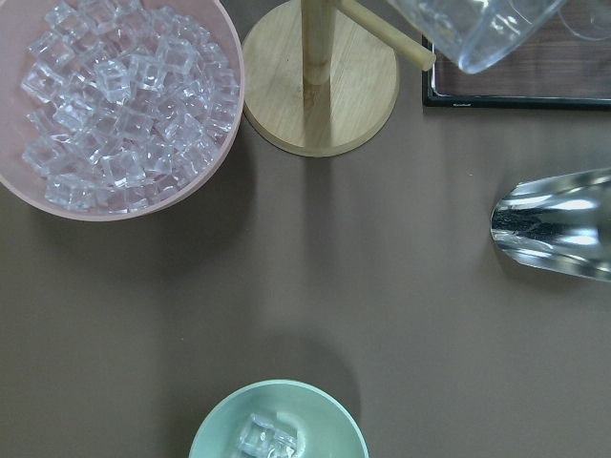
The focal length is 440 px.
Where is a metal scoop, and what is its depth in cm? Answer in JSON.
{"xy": [559, 224], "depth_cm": 37.9}
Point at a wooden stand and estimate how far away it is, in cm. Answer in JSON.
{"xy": [319, 106], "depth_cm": 40.1}
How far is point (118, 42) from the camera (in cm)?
36.0
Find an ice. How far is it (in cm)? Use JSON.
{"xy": [264, 438], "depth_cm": 36.9}
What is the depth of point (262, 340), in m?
0.39
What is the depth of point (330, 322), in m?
0.40
